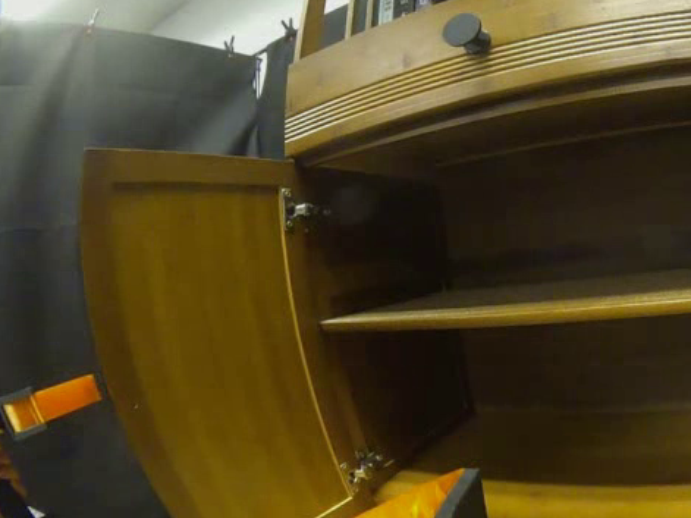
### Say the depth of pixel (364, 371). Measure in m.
0.671 metres.

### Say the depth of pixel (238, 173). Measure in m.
0.554 metres.

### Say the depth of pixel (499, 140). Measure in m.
0.571 metres.

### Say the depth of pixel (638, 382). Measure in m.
0.670 metres.

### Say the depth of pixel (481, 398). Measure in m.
0.879 metres.

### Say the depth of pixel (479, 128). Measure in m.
0.495 metres.

